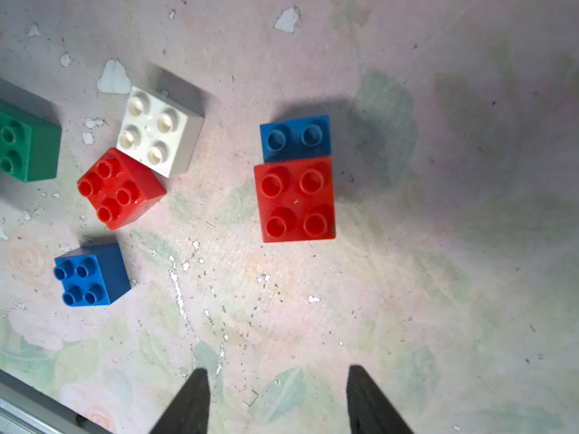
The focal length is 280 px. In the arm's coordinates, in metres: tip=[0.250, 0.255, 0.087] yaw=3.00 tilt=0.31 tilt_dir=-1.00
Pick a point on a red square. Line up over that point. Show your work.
Red square: at (294, 185)
Spot straight below the gripper: (297, 276)
Error right in the picture ≈ 0.002 m
Error up in the picture ≈ 0.056 m
Picture right, in the arm's axes = (cos(yaw), sin(yaw)) = (cos(3.00), sin(3.00)) = (-0.990, 0.141)
Picture up, in the arm's axes = (-sin(yaw), cos(yaw)) = (-0.141, -0.990)
Move = error right * picture right + error up * picture up = 0.002 * (-0.990, 0.141) + 0.056 * (-0.141, -0.990) = (-0.010, -0.055) m
Target = tip + move = (0.250, 0.255) + (-0.010, -0.055) = (0.240, 0.200) m
Distance to move = sqrt((-0.010)^2 + (-0.055)^2) = 0.056 m
Lined up before the move (within 0.02 m)? 0.056 >= 0.02, so no
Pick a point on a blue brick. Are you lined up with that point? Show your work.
Blue brick: at (90, 274)
Spot straight below the gripper: (297, 276)
Error right in the picture ≈ -0.122 m
Error up in the picture ≈ 0.000 m
Picture right, in the arm's axes = (cos(yaw), sin(yaw)) = (cos(3.00), sin(3.00)) = (-0.990, 0.141)
Picture up, in the arm's axes = (-sin(yaw), cos(yaw)) = (-0.141, -0.990)
Move = error right * picture right + error up * picture up = -0.122 * (-0.990, 0.141) + 0.000 * (-0.141, -0.990) = (0.121, -0.017) m
Target = tip + move = (0.250, 0.255) + (0.121, -0.017) = (0.371, 0.238) m
Distance to move = sqrt(0.121^2 + (-0.017)^2) = 0.122 m
Lined up (within 0.02 m)? 0.122 >= 0.02, so no
